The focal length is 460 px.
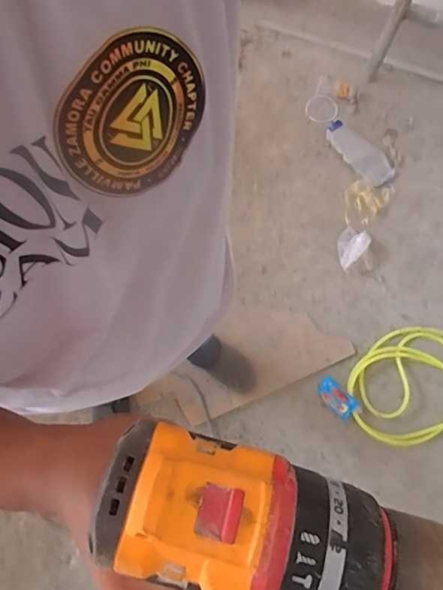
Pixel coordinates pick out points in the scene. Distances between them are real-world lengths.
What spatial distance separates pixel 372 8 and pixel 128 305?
1.76 m

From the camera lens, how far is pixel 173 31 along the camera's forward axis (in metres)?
0.20

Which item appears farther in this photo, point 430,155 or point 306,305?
point 430,155

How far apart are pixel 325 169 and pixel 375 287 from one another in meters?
0.45

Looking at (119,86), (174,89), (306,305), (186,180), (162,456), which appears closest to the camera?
(162,456)

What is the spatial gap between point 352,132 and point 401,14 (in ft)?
1.22

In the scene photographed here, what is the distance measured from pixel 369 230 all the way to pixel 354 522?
1.48 m

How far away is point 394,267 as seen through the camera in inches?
60.38

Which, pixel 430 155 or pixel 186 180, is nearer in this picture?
pixel 186 180

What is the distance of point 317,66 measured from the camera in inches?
67.45

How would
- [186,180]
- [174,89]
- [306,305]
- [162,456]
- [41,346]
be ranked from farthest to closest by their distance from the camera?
1. [306,305]
2. [41,346]
3. [186,180]
4. [174,89]
5. [162,456]

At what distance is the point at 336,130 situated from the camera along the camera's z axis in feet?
5.30

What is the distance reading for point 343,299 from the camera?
1.52 metres

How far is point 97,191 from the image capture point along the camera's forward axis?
0.767ft

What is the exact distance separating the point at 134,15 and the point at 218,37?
46mm

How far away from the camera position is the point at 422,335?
4.763 ft

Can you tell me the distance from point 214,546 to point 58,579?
140.2 cm

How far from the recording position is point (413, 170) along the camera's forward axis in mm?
1634

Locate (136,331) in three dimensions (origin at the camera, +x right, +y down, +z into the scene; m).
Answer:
(-0.066, 0.028, 0.358)

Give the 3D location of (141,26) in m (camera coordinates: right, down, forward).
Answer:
(-0.033, -0.112, 0.194)

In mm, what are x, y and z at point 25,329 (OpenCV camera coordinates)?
(-122, 22, 287)

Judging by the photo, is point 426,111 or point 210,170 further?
point 426,111

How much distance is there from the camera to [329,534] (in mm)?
169
